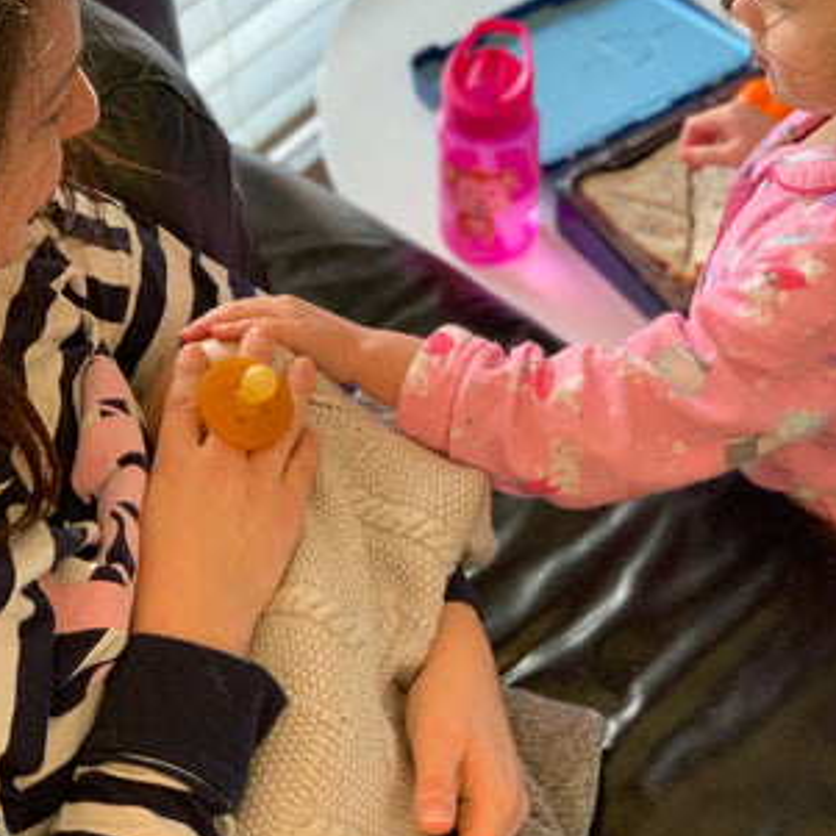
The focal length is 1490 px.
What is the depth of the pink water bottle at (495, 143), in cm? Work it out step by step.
Edges: (489, 19), (488, 268)
Physical size ≈ 22.0 cm
Size in the image = √((489 - 488)² + (268 - 19)²) = 249 px
Depth = focal length · physical size / size in the image = 1490 · 22.0 / 249 = 131.6 cm
